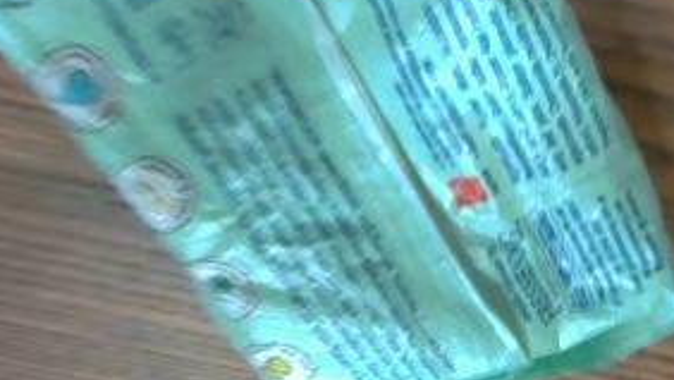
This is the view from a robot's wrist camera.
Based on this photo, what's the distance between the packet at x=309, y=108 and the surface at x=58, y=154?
Roughly 0.06 meters

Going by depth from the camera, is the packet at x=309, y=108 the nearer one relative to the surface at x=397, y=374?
Yes

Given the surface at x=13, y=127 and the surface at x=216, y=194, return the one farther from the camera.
The surface at x=13, y=127

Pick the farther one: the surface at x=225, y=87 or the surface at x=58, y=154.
The surface at x=58, y=154

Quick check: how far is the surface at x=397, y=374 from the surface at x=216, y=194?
Roughly 0.04 meters

